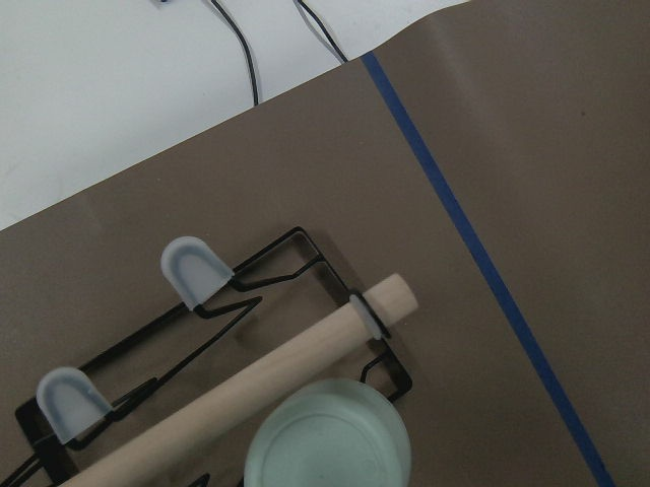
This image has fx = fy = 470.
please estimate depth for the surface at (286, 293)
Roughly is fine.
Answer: 0.33 meters
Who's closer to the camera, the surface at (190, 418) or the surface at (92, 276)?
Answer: the surface at (190, 418)
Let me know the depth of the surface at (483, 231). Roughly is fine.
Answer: 0.34 meters
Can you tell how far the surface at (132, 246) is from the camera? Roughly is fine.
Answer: 0.34 meters
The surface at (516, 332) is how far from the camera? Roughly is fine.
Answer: 0.33 meters
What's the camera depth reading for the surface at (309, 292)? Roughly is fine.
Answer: 0.33 meters
